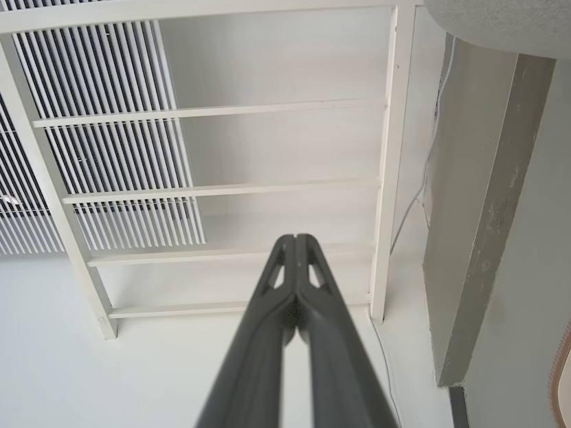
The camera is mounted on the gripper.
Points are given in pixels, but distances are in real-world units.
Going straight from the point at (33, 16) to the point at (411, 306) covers 1.21 meters.
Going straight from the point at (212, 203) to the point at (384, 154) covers 0.58 meters.
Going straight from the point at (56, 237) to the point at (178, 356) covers 0.58 meters.
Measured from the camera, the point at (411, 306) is 1.05 meters away.
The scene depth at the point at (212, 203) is 1.11 meters.
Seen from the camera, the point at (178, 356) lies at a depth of 1.02 meters.
